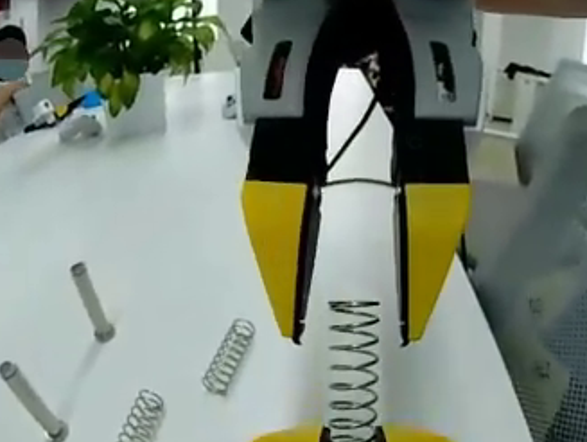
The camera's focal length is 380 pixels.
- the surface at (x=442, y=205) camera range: 102 mm
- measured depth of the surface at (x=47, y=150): 760 mm
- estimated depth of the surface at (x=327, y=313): 252 mm
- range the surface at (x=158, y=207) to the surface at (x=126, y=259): 105 mm
